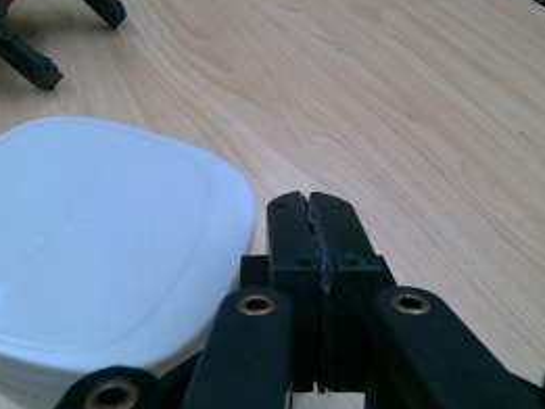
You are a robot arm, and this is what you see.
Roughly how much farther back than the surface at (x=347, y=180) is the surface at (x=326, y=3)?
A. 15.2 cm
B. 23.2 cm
A
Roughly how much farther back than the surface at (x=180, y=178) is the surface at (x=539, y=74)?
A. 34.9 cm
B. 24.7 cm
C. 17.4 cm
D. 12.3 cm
B
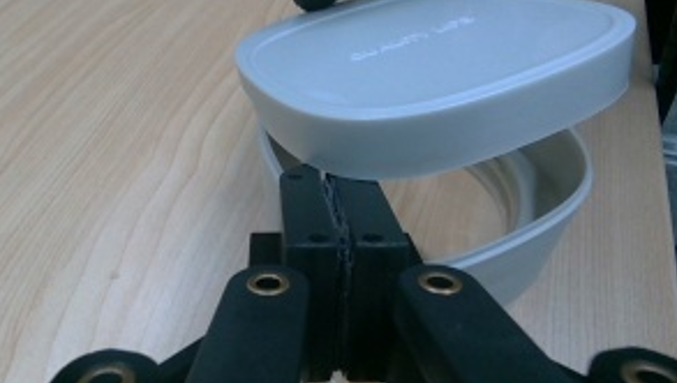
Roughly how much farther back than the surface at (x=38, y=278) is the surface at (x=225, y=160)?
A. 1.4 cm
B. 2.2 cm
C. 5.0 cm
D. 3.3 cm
C
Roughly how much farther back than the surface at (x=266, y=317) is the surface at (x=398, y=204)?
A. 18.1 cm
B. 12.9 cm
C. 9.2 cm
A
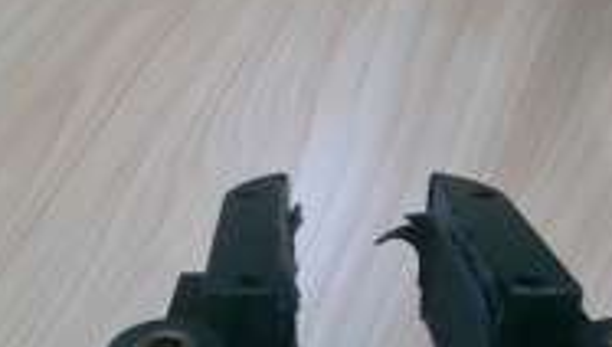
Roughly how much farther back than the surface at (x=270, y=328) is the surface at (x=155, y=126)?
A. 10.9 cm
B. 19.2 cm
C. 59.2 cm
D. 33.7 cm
B
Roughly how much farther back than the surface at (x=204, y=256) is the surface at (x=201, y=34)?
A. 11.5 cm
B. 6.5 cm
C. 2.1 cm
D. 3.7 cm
B
